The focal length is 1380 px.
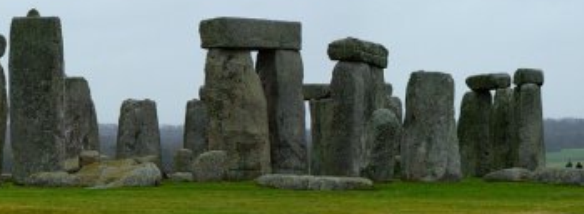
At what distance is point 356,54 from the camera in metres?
32.5

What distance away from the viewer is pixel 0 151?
98.9ft

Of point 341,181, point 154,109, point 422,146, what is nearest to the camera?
point 341,181

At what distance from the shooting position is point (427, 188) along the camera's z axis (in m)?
28.6

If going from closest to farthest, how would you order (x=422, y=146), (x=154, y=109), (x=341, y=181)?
(x=341, y=181), (x=422, y=146), (x=154, y=109)

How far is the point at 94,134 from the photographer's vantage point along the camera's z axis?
38770mm

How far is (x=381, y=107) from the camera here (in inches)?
1344

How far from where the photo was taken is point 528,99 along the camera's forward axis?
35885 millimetres

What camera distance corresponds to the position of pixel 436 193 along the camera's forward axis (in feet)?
88.8

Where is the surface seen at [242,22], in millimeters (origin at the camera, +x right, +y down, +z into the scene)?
(-1138, -1944, 31918)

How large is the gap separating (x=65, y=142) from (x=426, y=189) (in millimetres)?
8976

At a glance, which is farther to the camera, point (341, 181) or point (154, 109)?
point (154, 109)

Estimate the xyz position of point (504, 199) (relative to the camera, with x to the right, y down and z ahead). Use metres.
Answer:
(3.88, 1.70, 25.49)

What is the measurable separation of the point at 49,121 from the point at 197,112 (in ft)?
33.6

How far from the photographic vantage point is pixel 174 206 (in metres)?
21.9

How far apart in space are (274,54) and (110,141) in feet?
82.3

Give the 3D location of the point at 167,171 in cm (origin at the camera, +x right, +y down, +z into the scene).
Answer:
(-339, 175, 3756)

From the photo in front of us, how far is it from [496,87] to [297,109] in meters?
6.11

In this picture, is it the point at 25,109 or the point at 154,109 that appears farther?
the point at 154,109

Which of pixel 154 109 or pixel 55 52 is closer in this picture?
pixel 55 52

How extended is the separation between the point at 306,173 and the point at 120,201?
11.3 m

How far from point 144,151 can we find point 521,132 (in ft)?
34.1

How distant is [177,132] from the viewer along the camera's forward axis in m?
54.0
